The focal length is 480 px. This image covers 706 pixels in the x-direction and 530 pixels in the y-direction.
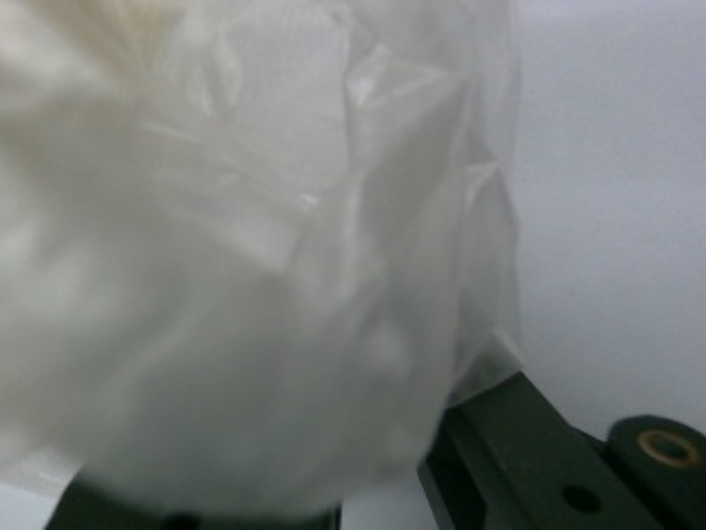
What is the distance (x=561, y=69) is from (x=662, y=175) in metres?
0.03

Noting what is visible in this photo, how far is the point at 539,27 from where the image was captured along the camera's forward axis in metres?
0.10

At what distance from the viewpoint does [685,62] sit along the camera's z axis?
100 mm

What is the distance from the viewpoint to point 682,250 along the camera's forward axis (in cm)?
9.9

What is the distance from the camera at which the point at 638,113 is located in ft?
0.34

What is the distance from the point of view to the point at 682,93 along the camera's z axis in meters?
0.10

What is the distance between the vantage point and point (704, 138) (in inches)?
3.85

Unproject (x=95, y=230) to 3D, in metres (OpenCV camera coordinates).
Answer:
(-0.065, -0.009, 0.117)

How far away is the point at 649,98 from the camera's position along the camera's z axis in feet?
0.33

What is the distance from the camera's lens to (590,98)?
0.10 metres

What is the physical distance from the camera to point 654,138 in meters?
0.10

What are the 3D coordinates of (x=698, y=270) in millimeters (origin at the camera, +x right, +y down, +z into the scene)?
(69, 1, 98)

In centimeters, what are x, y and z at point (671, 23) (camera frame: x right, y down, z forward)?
(6.5, -4.9, 10.0)
